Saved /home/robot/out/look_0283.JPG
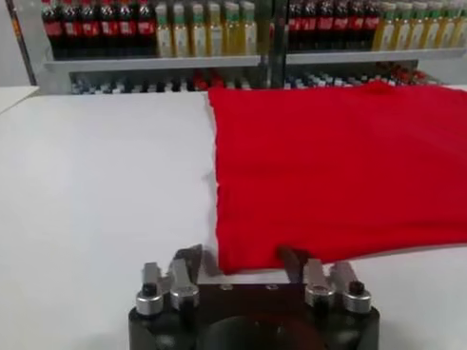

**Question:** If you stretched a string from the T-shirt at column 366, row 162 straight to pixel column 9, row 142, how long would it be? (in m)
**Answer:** 0.454 metres.

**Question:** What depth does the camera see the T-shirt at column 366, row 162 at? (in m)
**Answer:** 0.361 metres.

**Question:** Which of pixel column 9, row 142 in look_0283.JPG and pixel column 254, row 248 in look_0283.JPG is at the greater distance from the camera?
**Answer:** Pixel column 9, row 142 in look_0283.JPG.

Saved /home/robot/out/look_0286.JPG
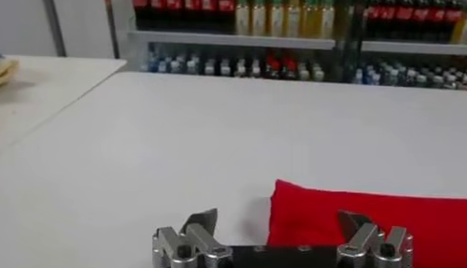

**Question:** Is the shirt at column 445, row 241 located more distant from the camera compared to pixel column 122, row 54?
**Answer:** No.

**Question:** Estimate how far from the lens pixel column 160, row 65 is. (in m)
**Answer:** 1.456 metres.

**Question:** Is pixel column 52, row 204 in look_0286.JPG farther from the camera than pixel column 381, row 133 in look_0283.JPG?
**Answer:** No.

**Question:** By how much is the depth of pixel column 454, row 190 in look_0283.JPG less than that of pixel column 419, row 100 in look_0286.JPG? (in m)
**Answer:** 0.210 metres.

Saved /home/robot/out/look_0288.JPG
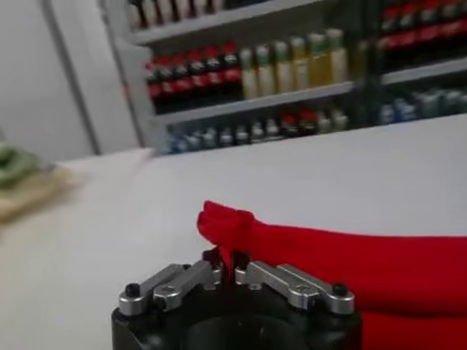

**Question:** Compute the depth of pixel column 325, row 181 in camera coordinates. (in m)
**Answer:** 0.445 metres.

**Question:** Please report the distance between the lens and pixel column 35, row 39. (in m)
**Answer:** 1.900 metres.

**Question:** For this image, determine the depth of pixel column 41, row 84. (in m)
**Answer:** 2.007 metres.

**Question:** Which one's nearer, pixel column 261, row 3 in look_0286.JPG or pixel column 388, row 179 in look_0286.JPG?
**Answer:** Pixel column 388, row 179 in look_0286.JPG.

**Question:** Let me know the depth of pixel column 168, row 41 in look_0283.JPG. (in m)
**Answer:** 1.291 metres.

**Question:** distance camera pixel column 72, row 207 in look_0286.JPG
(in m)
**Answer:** 0.288 metres.

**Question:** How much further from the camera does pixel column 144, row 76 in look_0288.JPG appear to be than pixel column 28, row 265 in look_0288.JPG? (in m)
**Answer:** 0.992 metres.

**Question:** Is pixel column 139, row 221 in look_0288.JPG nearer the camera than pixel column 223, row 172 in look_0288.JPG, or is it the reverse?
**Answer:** Pixel column 139, row 221 in look_0288.JPG.

